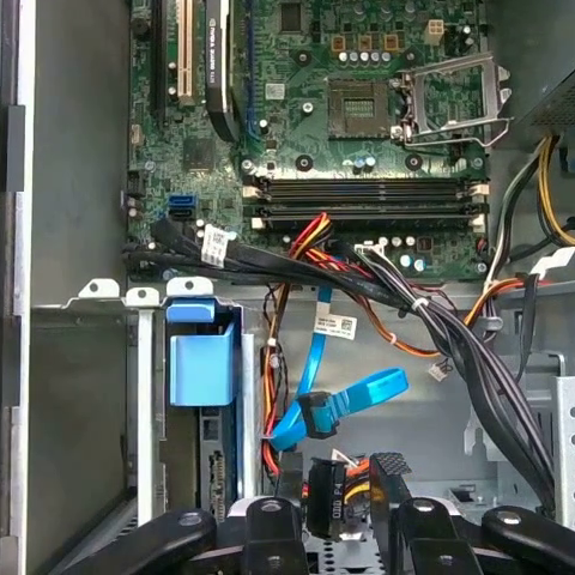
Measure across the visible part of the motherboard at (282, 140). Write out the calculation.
Real span ≈ 23.8 cm
Edges: (129, 140), (480, 140)
Apparent span = 480 - 129 = 351 px
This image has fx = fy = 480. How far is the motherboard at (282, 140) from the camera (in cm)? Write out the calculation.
Distance = focal length * real span / apparent span = 480 * 23.8 / 351 = 32.5 cm
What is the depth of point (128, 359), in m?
0.33
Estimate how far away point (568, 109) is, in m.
0.28
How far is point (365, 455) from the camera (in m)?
0.33
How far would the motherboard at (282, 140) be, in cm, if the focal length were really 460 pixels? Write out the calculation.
Distance = focal length * real span / apparent span = 460 * 23.8 / 351 = 31.2 cm
